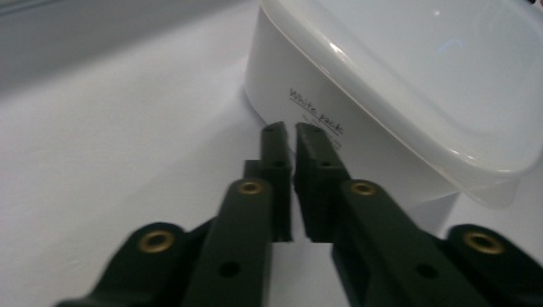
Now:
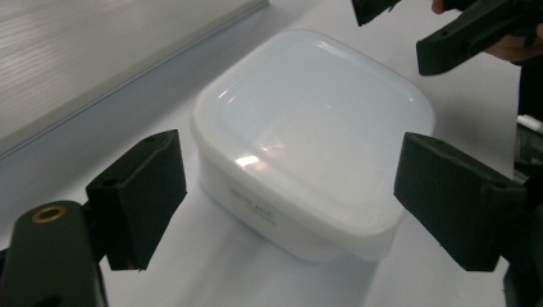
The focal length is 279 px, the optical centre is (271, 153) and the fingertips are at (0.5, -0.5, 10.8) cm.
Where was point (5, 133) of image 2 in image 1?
out of view
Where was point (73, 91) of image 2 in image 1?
out of view
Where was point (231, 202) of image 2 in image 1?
[282, 111]
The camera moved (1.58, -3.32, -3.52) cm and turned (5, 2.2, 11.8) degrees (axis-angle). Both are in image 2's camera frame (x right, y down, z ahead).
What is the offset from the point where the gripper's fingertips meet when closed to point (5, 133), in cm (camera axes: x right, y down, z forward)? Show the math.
Match in image 1: out of view, so can't triangulate
Estimated depth ≈ 15.9 cm
Right of the camera ≈ -15.3 cm
Down from the camera ≈ -1.2 cm
Offset = (right, down, depth) - fingertips = (-15.3, -1.2, 15.9) - (0.5, -0.5, 10.8) = (-15.8, -0.7, 5.1) cm
Would the fingertips close on that exact spot? no
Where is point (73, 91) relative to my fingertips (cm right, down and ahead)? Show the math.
Match in image 1: out of view, so can't triangulate
Estimated depth ≈ 18.5 cm
Right of the camera ≈ -13.3 cm
Down from the camera ≈ -4.2 cm
Offset = (right, down, depth) - fingertips = (-13.3, -4.2, 18.5) - (0.5, -0.5, 10.8) = (-13.8, -3.7, 7.7) cm
Would the fingertips close on that exact spot? no
